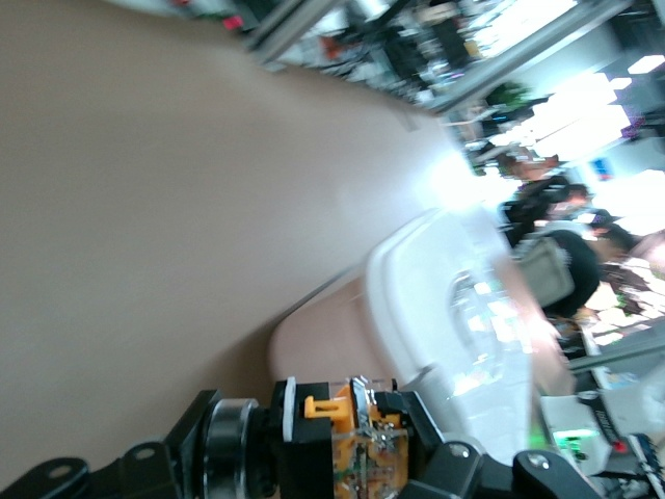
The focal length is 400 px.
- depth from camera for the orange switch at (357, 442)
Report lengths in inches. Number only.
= 4.8
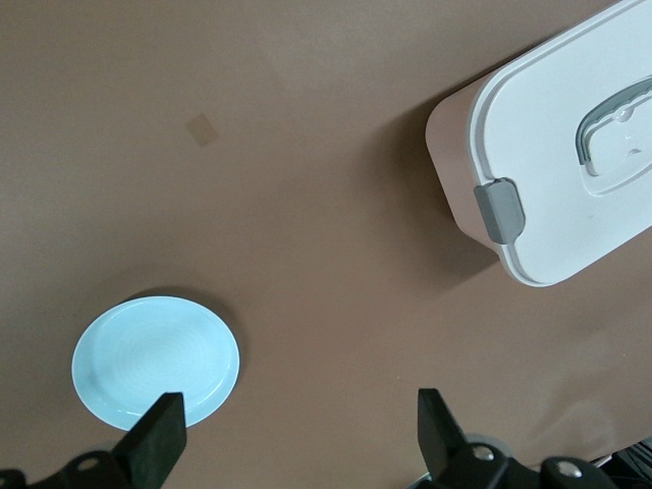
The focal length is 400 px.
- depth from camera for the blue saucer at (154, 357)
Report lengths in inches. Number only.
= 19.0
